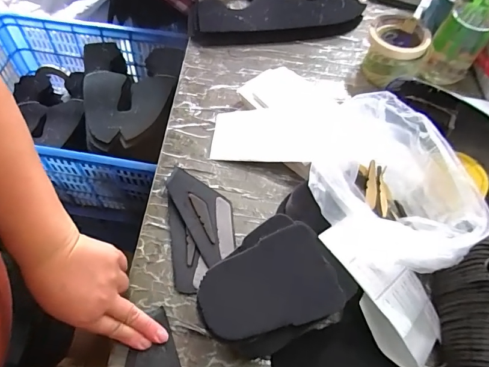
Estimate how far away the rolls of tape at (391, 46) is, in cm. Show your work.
Opposite edges: (384, 14), (384, 87)
Physical size ~ 12.3 cm
Size in pixels = 87 - 14 = 73 px
Focal length ~ 370 px
Distance from the camera = focal length * physical size / size in pixels = 370 * 12.3 / 73 = 62.3 cm
